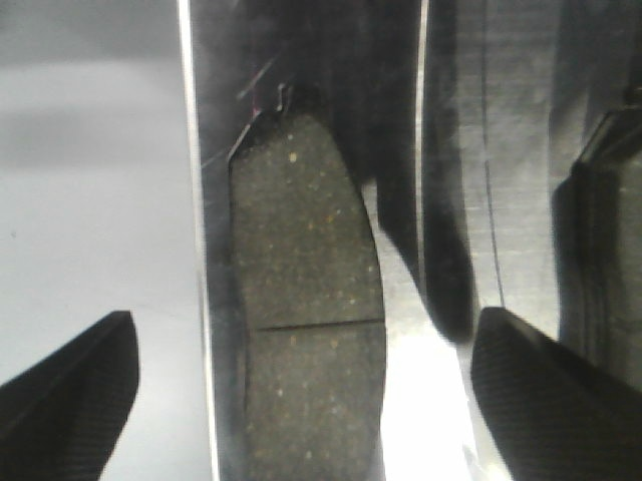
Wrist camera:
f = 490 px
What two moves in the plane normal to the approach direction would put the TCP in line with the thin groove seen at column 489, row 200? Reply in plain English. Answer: Move the gripper 1.9 inches right and 1.2 inches up.
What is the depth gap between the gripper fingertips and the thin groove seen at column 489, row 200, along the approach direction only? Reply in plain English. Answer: That'd be 0.8 inches.
